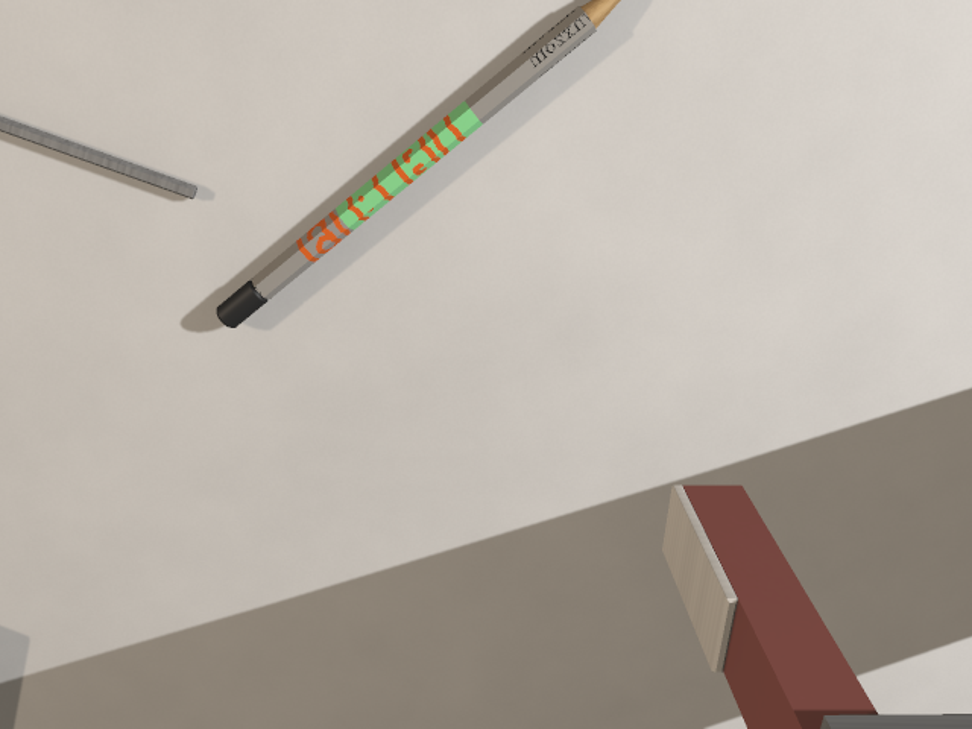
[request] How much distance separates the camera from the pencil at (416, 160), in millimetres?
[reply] 254
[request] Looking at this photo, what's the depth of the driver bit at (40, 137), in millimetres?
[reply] 255
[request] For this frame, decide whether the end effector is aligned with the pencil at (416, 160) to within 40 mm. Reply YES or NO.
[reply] YES
